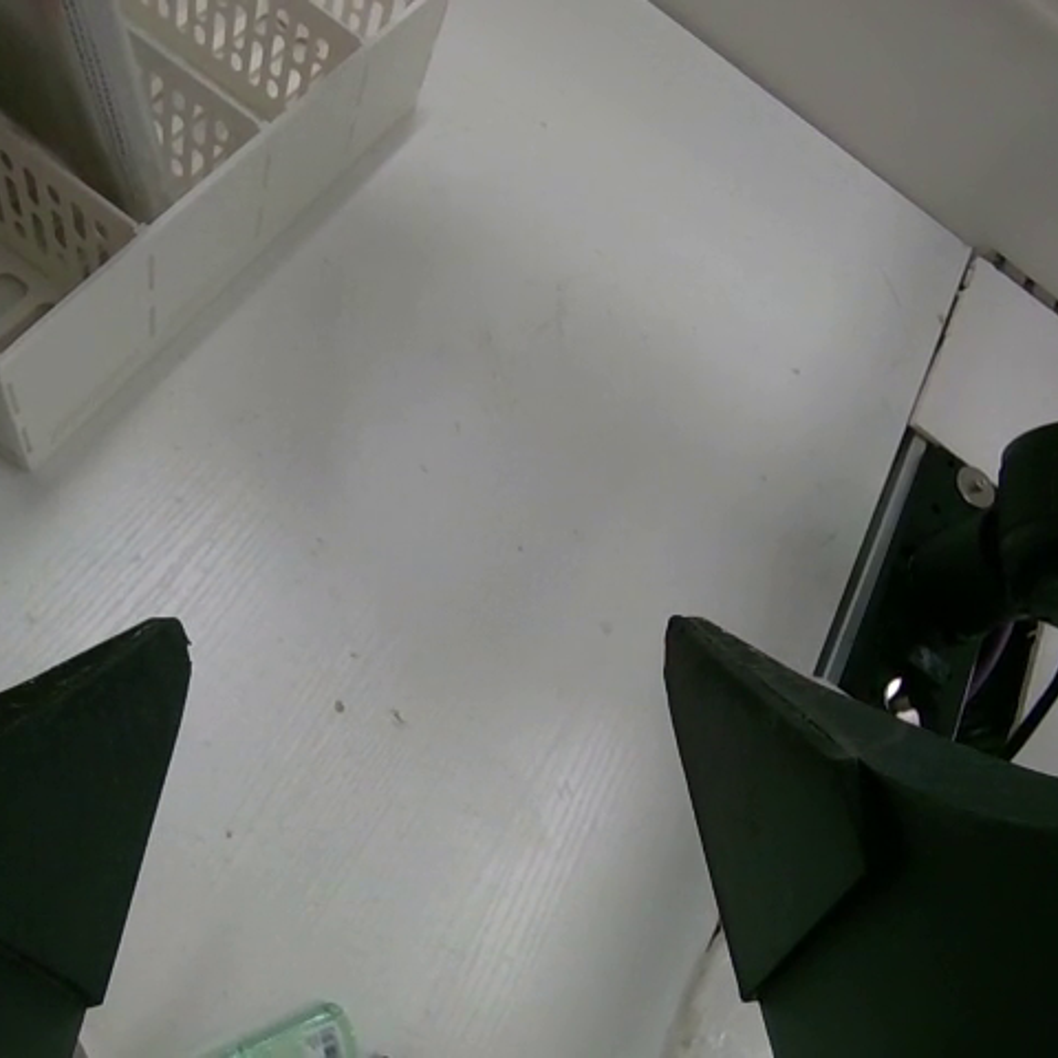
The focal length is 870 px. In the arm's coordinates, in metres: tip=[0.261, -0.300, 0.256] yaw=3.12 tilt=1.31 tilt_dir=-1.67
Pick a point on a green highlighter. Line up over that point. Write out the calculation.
Green highlighter: pixel (318, 1026)
Spot straight below the gripper: (273, 801)
Offset right in the image ≈ 0.023 m
Offset up in the image ≈ -0.084 m
Image right, in the arm's axes = (cos(yaw), sin(yaw)) = (cos(3.12), sin(3.12)) = (-1.000, 0.022)
Image up, in the arm's axes = (-sin(yaw), cos(yaw)) = (-0.022, -1.000)
Move = offset right × image right + offset up × image up = 0.023 × (-1.000, 0.022) + (-0.084) × (-0.022, -1.000) = (-0.021, 0.085) m
New position = tip + move = (0.261, -0.300) + (-0.021, 0.085) = (0.240, -0.215) m
Distance to move = √((-0.021)² + 0.085²) = 0.088 m
Already lined up (within 0.02 m)? 0.088 ≥ 0.02, so no
